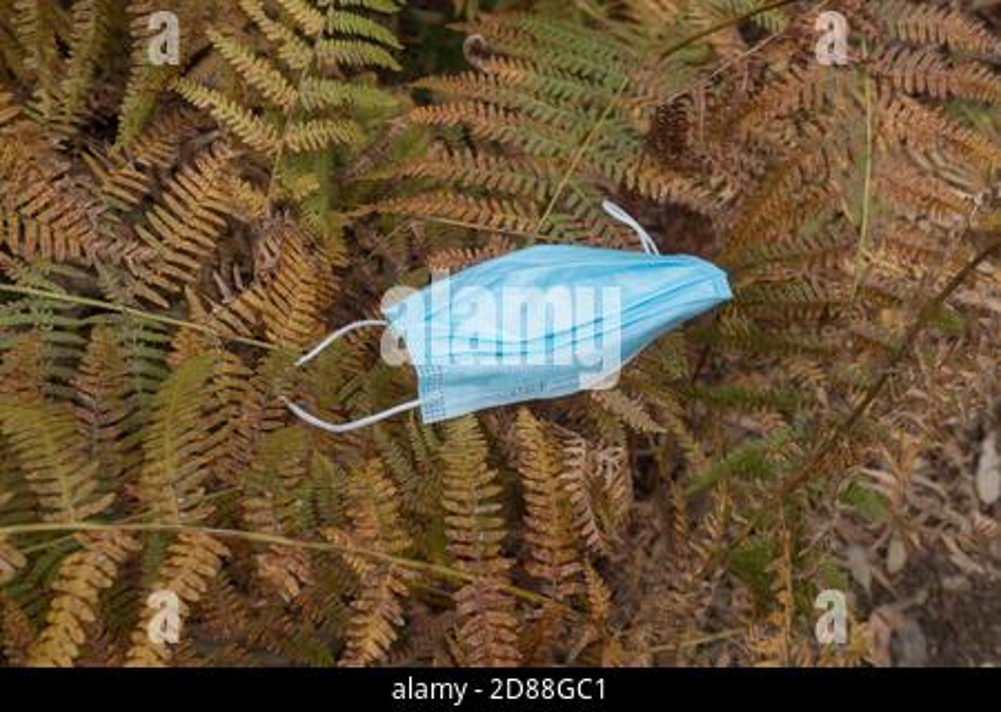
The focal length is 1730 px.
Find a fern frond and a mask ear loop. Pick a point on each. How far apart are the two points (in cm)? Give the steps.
Fern frond: at (477, 546), depth ≈ 85.1 cm
Mask ear loop: at (352, 423), depth ≈ 91.5 cm
Offset across the image ≈ 8.8 cm
Depth offset = 91.5 − 85.1 = 6.4 cm
Straight-line distance = √(offset across the image² + depth offset²) = √(8.8² + 6.4²) = 10.9 cm
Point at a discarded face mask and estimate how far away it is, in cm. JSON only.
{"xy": [537, 323], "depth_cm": 92.2}
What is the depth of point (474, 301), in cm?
92.8
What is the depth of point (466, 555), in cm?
85.3
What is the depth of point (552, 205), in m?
0.990
